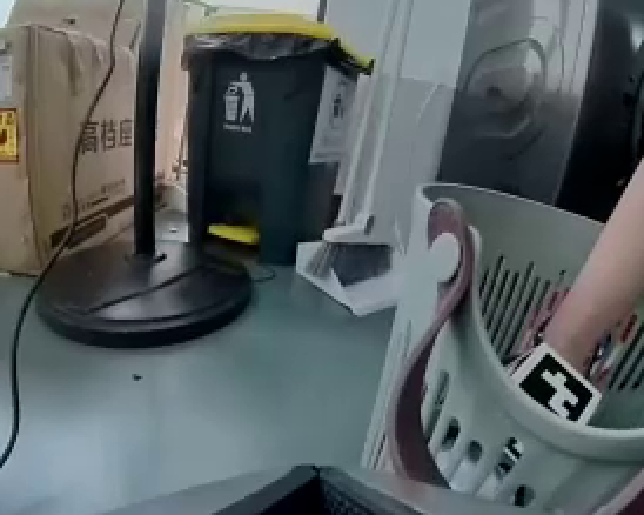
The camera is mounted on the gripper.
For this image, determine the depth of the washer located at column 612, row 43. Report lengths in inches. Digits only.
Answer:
14.1
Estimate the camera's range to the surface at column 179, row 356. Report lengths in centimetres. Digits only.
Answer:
47.3
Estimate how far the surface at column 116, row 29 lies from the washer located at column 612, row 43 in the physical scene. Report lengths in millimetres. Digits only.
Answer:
1028
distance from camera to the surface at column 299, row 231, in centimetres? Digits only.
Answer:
83.3
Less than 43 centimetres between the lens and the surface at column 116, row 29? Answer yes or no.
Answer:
No
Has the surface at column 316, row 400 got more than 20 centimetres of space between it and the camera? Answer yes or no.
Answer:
Yes
